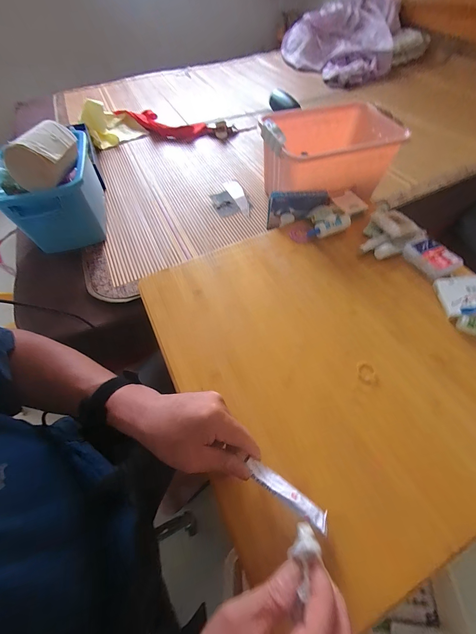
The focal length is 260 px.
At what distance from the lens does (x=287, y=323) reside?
45.5 cm

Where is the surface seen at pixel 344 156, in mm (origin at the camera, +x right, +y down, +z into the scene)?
(221, -333, 539)

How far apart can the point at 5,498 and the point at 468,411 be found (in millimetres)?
529

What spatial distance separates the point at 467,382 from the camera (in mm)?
386

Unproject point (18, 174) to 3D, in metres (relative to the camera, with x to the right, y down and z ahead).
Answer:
(-0.432, -0.281, 0.513)

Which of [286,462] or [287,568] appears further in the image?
[286,462]

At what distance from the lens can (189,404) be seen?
28.8cm

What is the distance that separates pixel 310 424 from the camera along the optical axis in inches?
14.29

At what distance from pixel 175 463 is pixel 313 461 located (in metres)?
0.179

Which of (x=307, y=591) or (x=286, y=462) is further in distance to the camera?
(x=286, y=462)

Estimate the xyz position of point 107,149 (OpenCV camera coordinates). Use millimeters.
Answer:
(-475, -610, 946)

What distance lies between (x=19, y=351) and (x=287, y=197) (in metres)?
0.563

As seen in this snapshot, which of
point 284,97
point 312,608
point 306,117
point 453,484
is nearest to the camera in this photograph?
point 312,608

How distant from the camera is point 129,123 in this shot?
43.02 inches

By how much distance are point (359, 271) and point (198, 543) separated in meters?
0.832

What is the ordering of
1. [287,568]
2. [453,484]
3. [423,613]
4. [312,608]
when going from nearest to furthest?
[312,608], [287,568], [453,484], [423,613]

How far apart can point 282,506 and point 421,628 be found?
308 millimetres

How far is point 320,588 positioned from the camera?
212 millimetres

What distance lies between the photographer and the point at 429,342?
0.421 metres

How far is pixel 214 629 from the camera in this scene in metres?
0.208

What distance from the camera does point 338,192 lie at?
62.7 cm

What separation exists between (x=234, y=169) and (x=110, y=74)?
40.83 inches

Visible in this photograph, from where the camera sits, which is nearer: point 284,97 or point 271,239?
point 271,239
